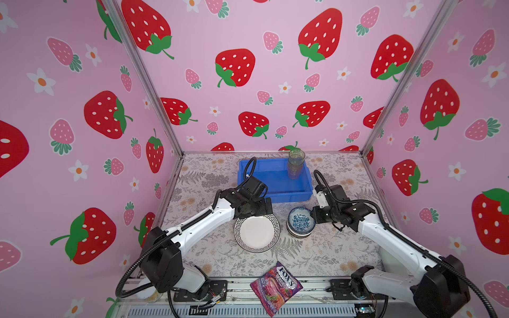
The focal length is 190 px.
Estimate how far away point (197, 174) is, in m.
1.13
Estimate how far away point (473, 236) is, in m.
0.61
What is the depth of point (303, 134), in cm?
117.9
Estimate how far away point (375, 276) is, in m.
0.61
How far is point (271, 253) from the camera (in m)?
0.85
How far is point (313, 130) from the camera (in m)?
1.15
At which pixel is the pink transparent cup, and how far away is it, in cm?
(294, 172), 105.5 cm
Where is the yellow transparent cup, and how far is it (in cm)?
(294, 172), 105.5 cm
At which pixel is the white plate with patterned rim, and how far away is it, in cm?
(254, 233), 88.0 cm
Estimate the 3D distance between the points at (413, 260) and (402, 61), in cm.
87.9
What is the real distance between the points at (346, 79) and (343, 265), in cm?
84.8
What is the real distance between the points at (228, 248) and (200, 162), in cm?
56.8
